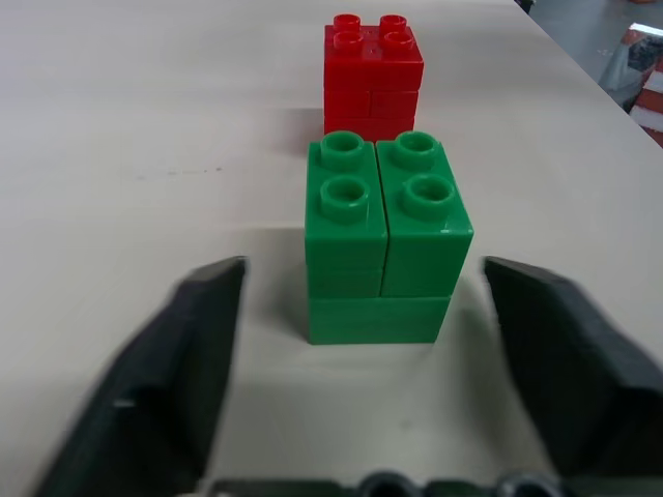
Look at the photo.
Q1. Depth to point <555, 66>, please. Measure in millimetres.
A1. 208 mm

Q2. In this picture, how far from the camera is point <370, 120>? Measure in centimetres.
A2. 13.6 cm

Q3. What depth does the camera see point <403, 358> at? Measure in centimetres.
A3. 9.4 cm

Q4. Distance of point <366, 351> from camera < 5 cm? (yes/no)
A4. no

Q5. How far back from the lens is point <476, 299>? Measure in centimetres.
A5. 10.4 cm

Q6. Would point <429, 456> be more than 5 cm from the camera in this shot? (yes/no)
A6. yes

